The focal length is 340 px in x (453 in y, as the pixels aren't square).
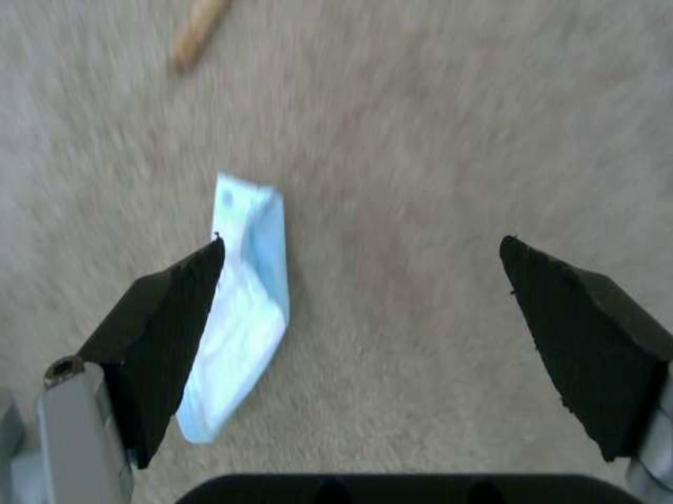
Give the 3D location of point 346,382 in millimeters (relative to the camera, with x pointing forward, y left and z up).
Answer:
(215, -6, -62)

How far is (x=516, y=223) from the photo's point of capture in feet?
0.645

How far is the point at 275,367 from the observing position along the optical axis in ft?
0.744

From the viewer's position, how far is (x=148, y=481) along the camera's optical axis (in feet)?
0.801

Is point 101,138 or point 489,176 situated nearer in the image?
point 489,176

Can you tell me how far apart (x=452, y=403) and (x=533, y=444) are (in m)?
0.046

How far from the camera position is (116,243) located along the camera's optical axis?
267 mm

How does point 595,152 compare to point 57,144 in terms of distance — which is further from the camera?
point 57,144

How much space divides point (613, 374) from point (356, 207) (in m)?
0.158

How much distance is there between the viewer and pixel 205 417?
0.212 metres

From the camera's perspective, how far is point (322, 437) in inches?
8.51

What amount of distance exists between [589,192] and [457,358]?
0.103 m

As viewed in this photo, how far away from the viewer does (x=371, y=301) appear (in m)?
0.214

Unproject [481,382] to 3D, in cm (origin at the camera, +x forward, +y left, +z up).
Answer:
(19.6, -8.4, -5.7)

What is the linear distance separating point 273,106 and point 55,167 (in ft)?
0.678

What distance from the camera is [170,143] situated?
261 mm

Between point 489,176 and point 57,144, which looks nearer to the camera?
point 489,176

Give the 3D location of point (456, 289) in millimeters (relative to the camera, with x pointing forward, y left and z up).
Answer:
(202, -72, -16)

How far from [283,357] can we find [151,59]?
8.27 inches

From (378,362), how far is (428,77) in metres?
0.139

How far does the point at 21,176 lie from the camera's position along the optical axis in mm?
299
